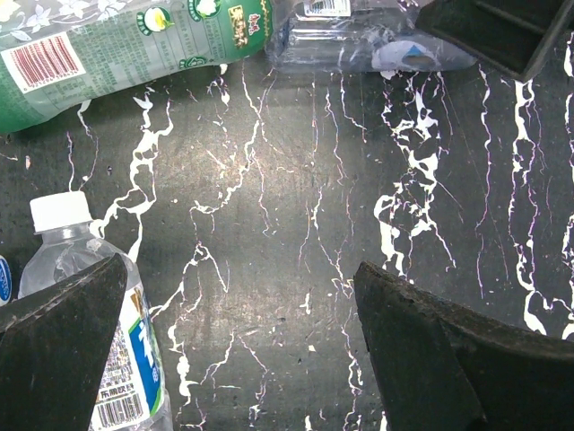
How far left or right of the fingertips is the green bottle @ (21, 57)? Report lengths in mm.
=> left: 108 mm
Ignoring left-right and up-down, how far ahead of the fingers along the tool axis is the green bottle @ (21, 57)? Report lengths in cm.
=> roughly 10.0 cm
